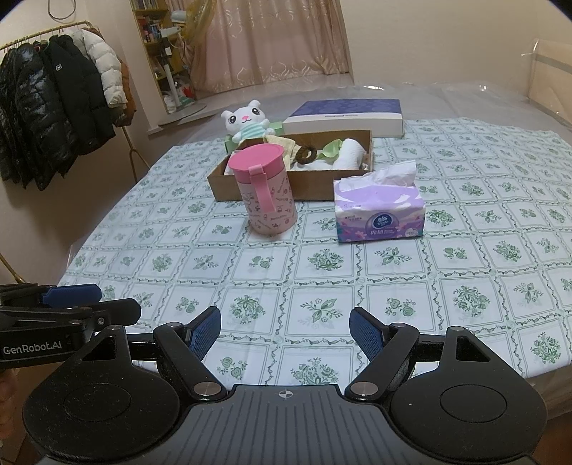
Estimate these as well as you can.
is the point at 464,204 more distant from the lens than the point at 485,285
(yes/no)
Yes
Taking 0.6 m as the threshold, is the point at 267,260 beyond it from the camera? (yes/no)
No
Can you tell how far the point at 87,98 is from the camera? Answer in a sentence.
I'd estimate 0.823 m.
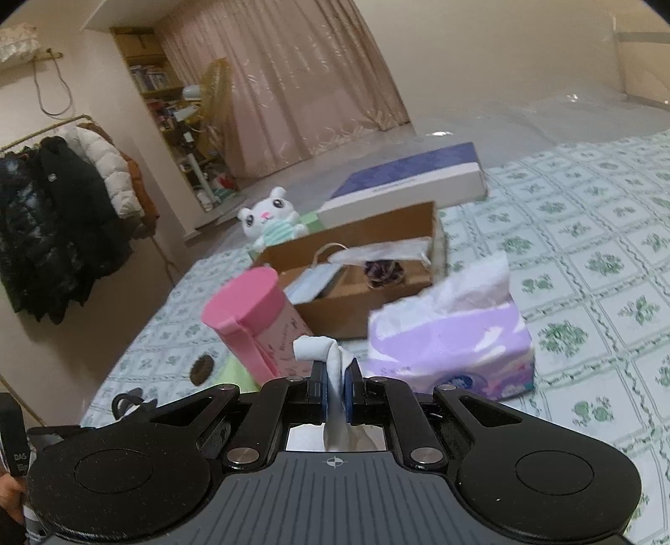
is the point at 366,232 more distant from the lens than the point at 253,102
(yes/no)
No
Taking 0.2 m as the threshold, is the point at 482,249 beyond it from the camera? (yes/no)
Yes
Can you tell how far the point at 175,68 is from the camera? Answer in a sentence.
I'd estimate 1.789 m.
